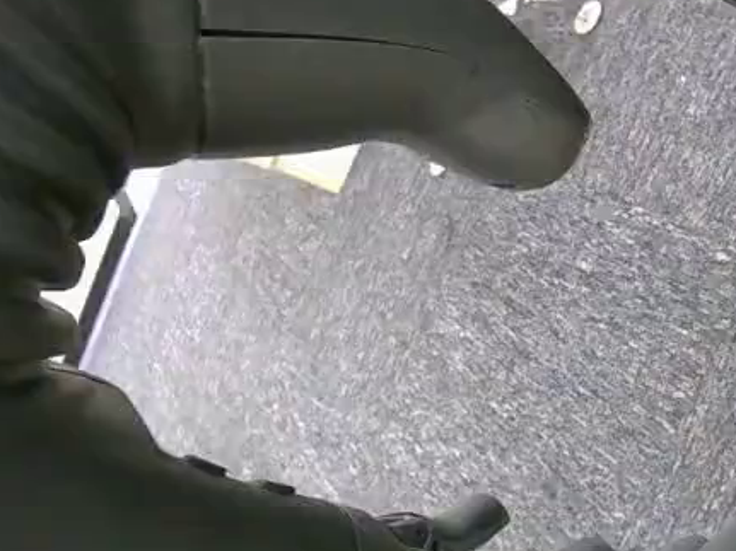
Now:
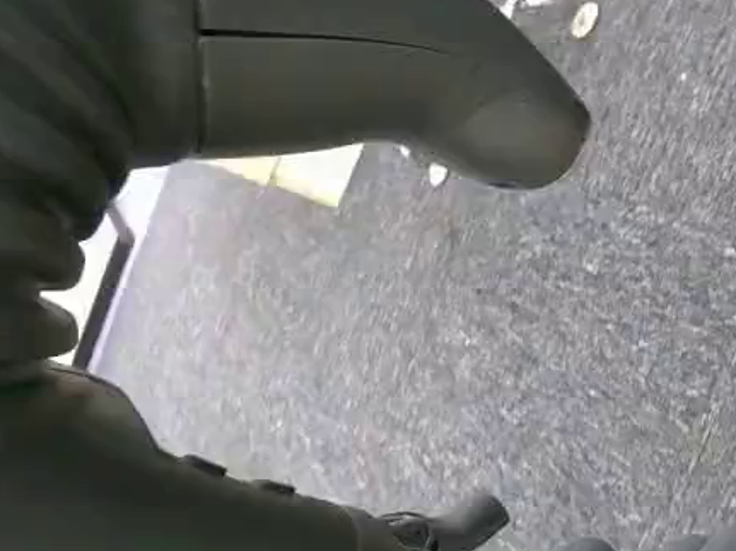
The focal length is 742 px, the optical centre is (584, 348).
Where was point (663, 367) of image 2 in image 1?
[652, 368]
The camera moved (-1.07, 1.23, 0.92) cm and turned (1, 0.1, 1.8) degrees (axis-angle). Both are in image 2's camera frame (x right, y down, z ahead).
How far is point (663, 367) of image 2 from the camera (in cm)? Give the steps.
Match in image 1: (652, 368)
Lens distortion: small
Without the rotation = (652, 368) rotated by (-1, -0.1, -1.8) degrees = (652, 379)
Disparity in y = 379 - 367 = 12 px
Pixels from centre = 379 - 348 = 31 px
Depth = (focal length * move down - pixels from centre * move ahead) / disparity = (742 * 1.23 - 31 * 0.92) / 12 = (912.66 - 28.52) / 12 = 884.14 / 12 = 73.7 cm
